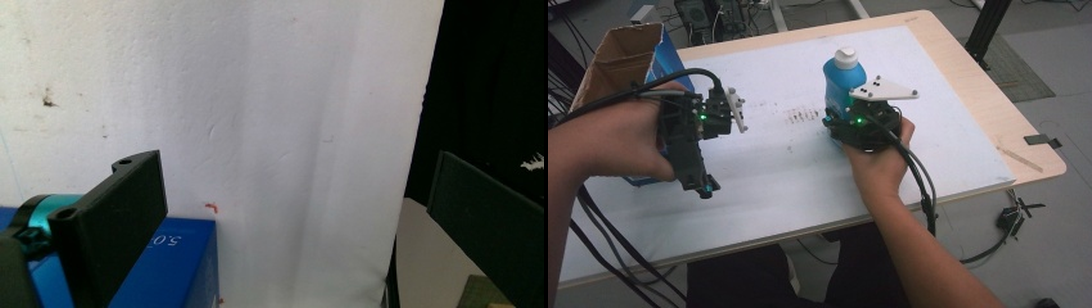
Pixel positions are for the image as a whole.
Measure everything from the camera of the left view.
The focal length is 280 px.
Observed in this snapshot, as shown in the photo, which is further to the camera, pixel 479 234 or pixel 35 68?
pixel 35 68

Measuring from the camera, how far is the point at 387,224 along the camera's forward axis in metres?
0.218

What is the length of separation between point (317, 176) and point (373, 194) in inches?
1.80

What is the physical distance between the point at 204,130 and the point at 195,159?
0.078 feet

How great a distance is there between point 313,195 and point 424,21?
136 mm

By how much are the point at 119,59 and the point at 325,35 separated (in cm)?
13.4

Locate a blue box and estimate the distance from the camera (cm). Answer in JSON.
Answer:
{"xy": [173, 270], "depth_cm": 16.9}

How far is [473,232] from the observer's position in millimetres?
79

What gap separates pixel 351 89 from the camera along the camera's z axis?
0.606 ft

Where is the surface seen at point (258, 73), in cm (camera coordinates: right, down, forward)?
(-0.9, -5.3, 18.3)

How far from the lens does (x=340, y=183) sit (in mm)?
208

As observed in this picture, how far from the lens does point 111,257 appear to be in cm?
6.6

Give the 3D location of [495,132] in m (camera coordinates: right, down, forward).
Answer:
(0.207, -0.020, 0.255)

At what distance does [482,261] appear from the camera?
0.249 feet

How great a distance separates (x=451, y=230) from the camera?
0.088 m

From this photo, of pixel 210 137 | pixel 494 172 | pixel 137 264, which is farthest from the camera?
pixel 210 137

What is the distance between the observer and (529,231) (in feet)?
0.207

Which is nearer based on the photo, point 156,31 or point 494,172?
point 494,172
